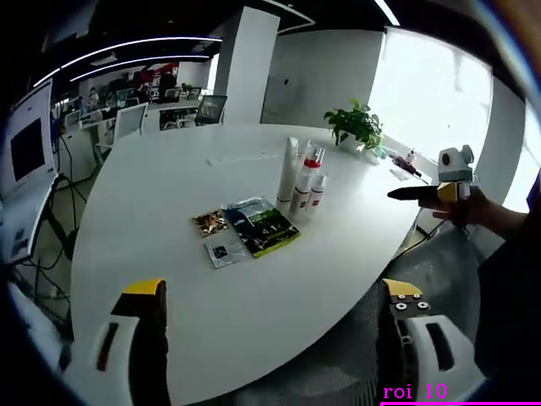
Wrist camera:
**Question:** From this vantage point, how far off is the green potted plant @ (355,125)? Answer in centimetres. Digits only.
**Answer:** 92.1

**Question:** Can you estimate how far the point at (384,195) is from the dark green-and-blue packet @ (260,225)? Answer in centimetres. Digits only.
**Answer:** 54.5

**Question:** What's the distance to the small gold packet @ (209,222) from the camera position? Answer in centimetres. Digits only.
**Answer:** 35.8

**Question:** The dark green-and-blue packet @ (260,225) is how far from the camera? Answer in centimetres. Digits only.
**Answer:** 37.5

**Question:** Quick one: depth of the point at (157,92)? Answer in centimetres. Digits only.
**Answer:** 292.8

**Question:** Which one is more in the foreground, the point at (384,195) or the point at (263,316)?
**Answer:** point at (263,316)

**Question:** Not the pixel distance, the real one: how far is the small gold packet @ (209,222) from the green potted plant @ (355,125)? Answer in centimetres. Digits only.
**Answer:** 98.4

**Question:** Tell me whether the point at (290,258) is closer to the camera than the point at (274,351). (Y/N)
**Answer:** N

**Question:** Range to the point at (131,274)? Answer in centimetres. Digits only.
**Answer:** 21.8

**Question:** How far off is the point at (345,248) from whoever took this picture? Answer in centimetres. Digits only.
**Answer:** 36.1

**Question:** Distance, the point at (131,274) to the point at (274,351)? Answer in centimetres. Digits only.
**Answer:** 26.2

